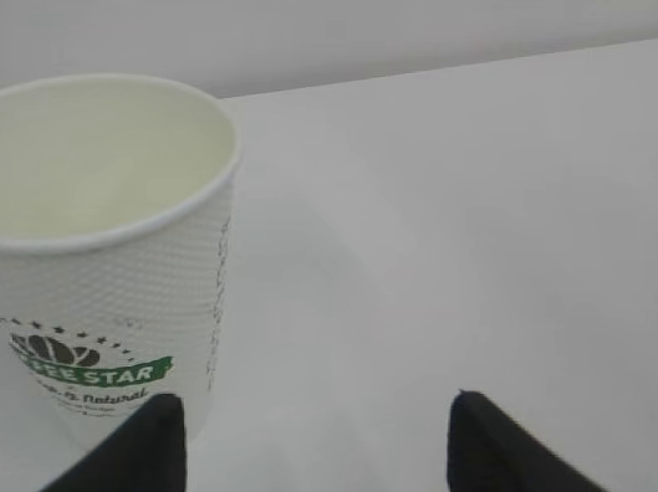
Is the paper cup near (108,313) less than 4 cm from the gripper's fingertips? no
